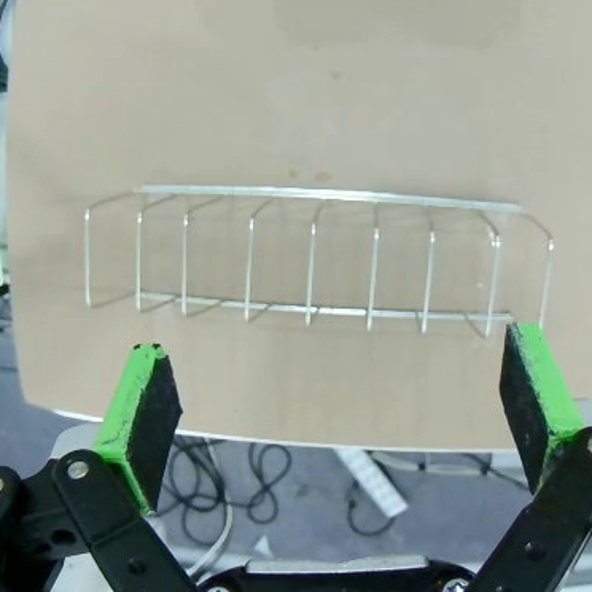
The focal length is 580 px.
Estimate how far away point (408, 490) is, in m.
1.473
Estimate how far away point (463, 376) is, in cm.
45.0
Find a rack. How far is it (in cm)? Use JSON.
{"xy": [400, 222], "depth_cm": 44.2}
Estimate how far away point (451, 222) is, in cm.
44.1
